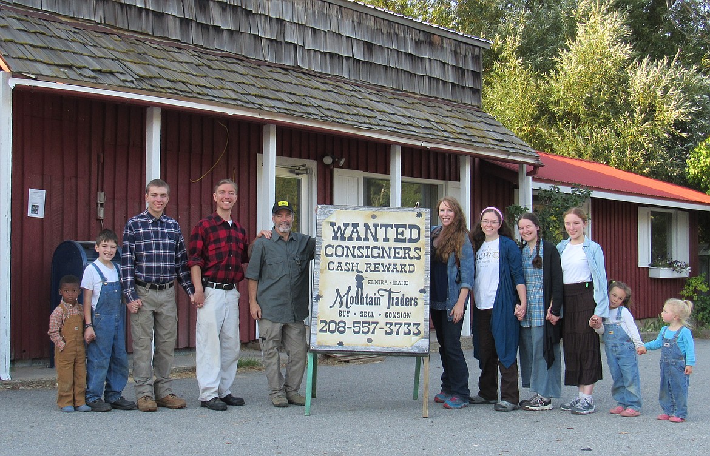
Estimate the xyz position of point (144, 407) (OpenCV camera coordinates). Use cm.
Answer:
(-160, 137, 576)

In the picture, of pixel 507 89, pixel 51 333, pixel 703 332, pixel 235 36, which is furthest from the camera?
pixel 507 89

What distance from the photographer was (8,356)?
6.66 m

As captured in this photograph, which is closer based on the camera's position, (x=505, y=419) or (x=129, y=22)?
(x=505, y=419)

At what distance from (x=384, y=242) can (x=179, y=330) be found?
355 centimetres

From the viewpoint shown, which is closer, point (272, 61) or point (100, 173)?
point (100, 173)

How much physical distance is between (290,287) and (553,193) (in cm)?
682

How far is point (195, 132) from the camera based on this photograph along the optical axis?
353 inches

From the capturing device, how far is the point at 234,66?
30.4 ft

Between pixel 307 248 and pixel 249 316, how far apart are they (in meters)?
3.36

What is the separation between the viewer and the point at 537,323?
20.4 ft

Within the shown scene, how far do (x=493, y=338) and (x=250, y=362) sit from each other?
3.11 metres

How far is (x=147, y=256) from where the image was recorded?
5.84m

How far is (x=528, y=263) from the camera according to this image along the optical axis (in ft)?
20.7

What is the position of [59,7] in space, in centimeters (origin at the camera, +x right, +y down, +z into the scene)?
(-317, -237, 813)

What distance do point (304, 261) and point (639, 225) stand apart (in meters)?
10.8

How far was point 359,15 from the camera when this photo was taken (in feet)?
37.4

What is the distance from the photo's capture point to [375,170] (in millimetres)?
11156

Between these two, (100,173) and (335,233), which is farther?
(100,173)

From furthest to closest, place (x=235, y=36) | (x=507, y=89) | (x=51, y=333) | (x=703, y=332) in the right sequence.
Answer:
(x=507, y=89) → (x=703, y=332) → (x=235, y=36) → (x=51, y=333)

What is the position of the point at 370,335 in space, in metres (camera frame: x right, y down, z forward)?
(0.12, 0.86, 6.06)

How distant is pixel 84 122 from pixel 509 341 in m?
4.95

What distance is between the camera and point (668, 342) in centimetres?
601
